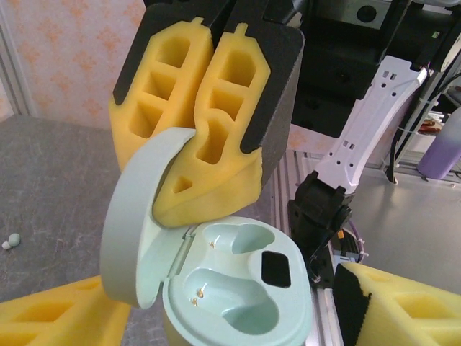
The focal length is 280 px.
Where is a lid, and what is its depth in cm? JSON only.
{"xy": [140, 249], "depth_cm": 6.4}
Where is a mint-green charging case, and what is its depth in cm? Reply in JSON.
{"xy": [233, 275], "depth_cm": 7.6}
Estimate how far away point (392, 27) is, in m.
0.096
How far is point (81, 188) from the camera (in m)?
0.571
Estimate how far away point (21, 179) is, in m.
0.570
